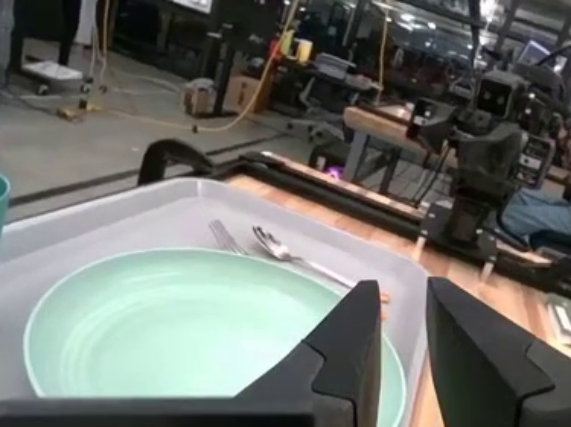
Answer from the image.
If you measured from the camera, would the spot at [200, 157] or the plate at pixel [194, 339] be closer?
That would be the plate at pixel [194, 339].

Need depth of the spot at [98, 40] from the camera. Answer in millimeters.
The depth is 4379 mm.

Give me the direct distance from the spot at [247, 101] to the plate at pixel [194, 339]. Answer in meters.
That's roughly 4.754 m.

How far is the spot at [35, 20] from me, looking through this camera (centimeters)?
The spot at [35, 20] sits about 384.2 cm away.

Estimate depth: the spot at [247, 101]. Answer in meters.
I'd say 4.979 m.

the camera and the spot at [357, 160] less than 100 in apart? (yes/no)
yes

